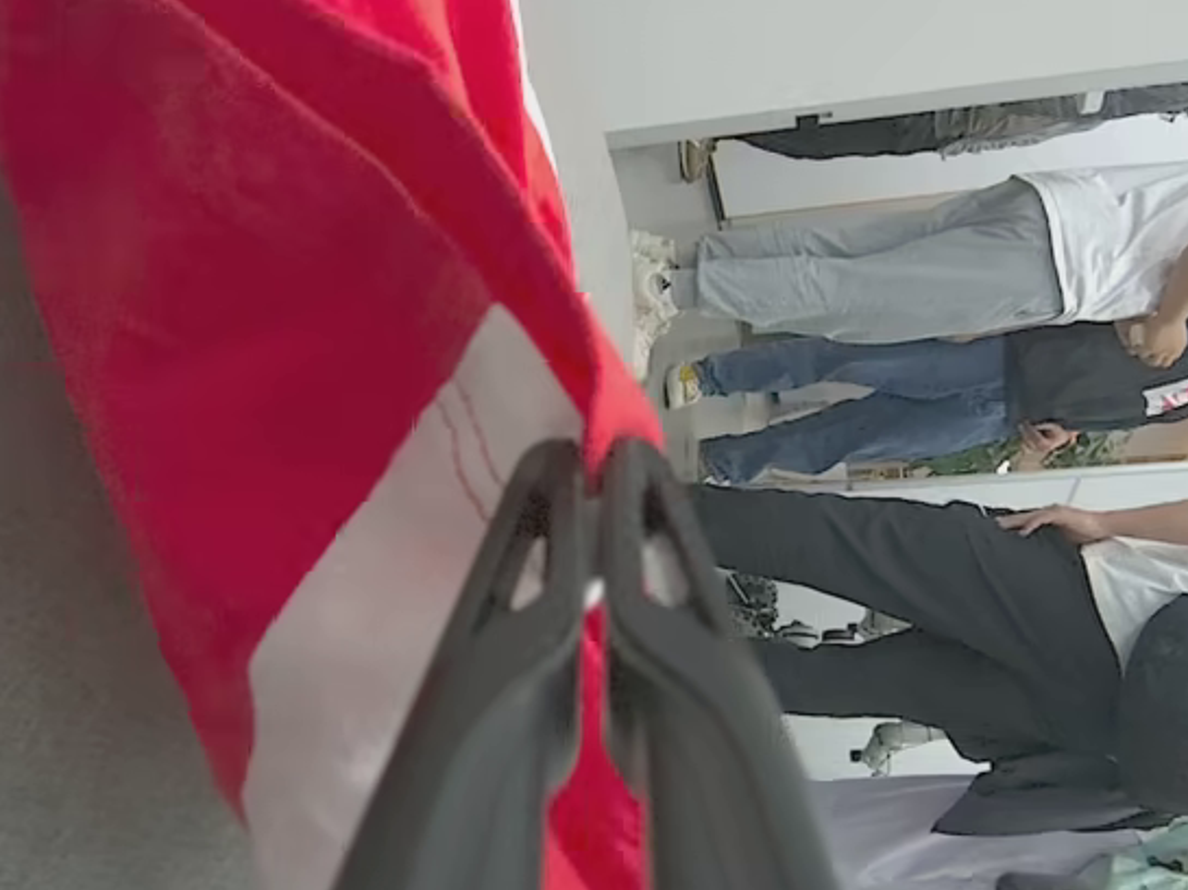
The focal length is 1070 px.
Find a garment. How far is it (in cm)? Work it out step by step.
Location: (1003, 670)
Opposite edges: (897, 716), (914, 503)
Span in the image = √((914 − 897)² + (716 − 503)²) = 214 px
Real span ≈ 34.4 cm
Depth = focal length × real span / span in the image = 1070 × 34.4 / 214 = 172.0 cm
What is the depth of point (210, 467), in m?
0.157
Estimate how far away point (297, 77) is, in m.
0.133
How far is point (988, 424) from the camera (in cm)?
219.2
